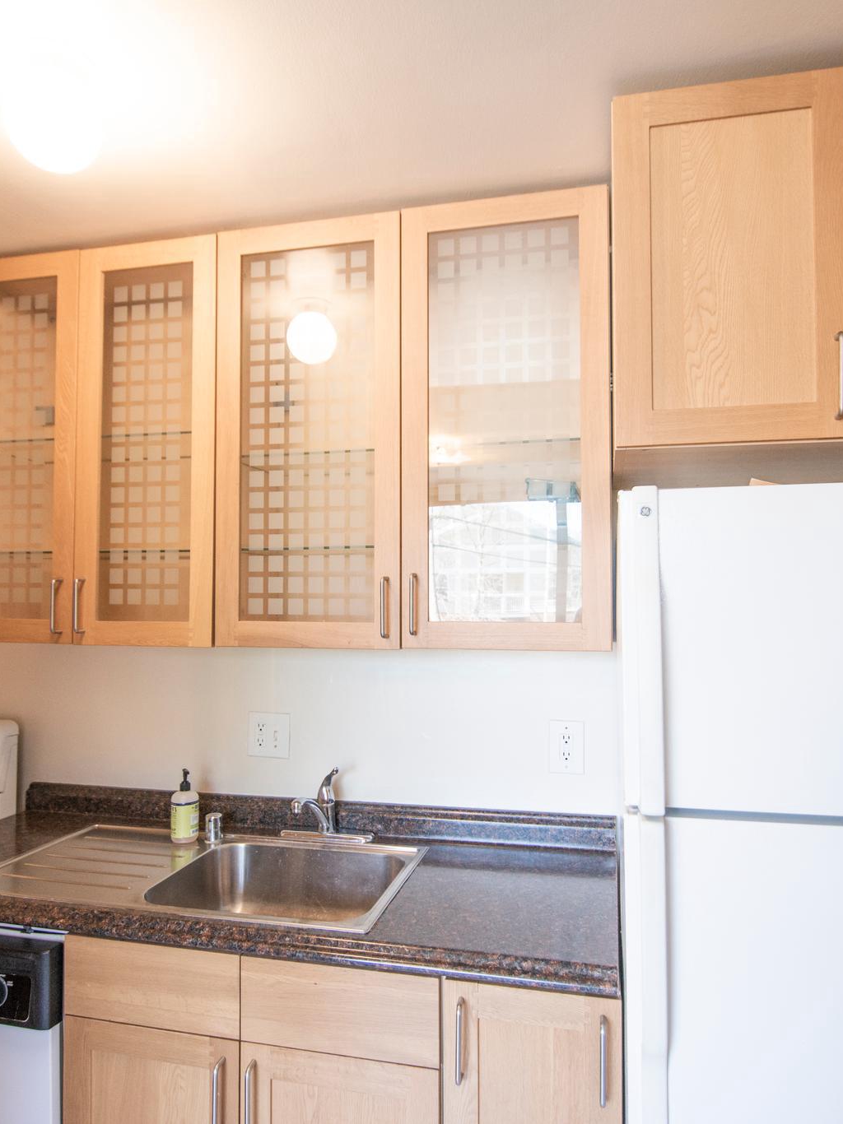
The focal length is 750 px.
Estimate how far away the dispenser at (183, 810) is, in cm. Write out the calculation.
Endpoints: (186, 769), (184, 844)
Physical size ≈ 19.3 cm
Size in the image = √((186 - 184)² + (844 - 769)²) = 75 px
Distance = focal length × physical size / size in the image = 750 × 19.3 / 75 = 193.0 cm
